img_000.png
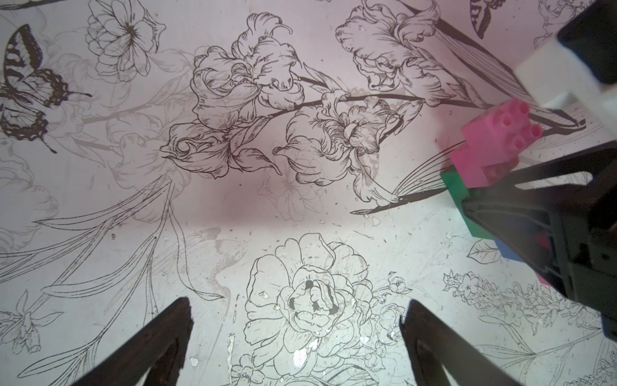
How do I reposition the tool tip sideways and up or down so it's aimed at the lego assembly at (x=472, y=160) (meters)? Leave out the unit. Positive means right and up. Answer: +0.129, +0.033
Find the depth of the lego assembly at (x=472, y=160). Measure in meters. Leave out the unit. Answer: 0.160
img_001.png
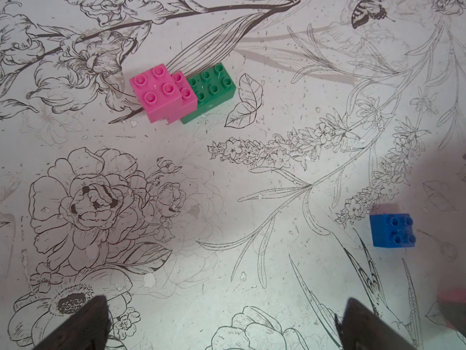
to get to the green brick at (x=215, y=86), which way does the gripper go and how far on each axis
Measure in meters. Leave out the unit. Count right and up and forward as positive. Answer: -0.010, +0.057, +0.188
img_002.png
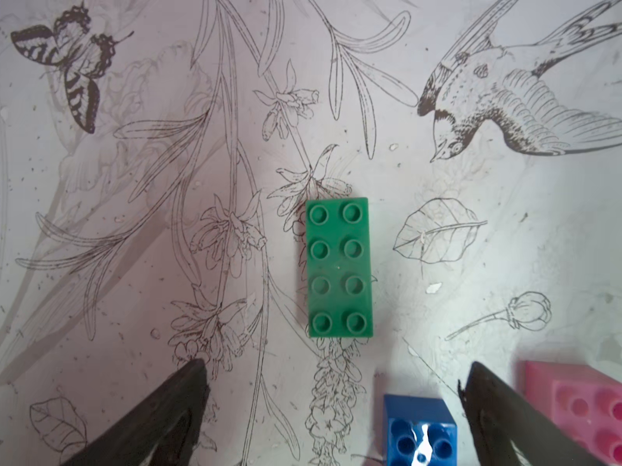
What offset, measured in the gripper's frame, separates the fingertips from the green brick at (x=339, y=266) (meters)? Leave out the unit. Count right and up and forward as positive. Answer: +0.001, +0.015, +0.043
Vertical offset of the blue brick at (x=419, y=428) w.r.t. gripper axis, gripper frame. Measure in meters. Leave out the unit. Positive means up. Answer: -0.044
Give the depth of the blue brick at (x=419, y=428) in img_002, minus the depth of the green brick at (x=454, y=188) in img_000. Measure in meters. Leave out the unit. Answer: -0.071
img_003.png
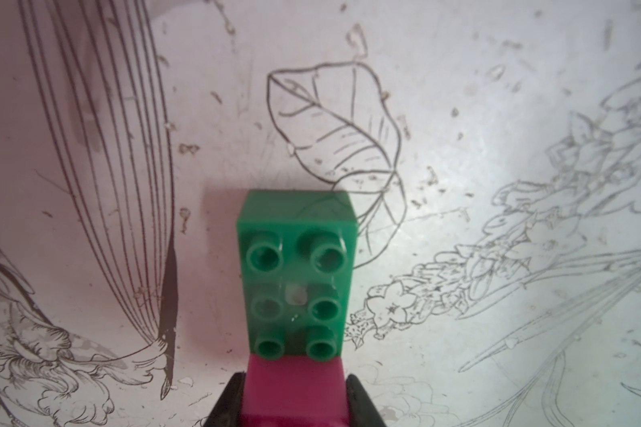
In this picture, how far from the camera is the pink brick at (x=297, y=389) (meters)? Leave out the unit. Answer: 0.086
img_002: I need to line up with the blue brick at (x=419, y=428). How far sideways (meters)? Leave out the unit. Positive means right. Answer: +0.038
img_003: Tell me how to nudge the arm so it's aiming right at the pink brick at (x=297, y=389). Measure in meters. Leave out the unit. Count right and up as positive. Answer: +0.000, +0.009
